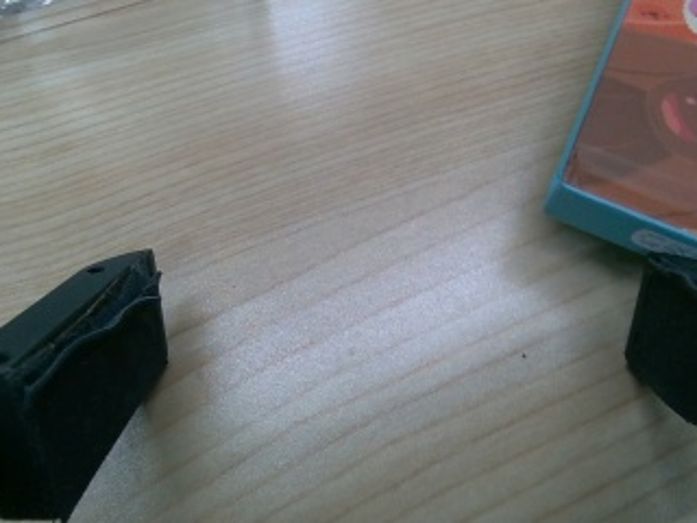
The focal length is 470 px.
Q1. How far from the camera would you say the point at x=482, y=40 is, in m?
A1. Somewhere near 0.132 m.

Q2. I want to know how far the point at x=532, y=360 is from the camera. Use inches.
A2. Roughly 3.7 in.

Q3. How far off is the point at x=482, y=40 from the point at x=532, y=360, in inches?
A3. Roughly 3.5 in in a straight line.

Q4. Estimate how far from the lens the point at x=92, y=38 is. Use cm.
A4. I'd say 13.2 cm.

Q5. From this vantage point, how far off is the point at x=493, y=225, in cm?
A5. About 10.7 cm from the camera.

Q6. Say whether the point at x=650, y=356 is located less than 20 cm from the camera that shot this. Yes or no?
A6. yes

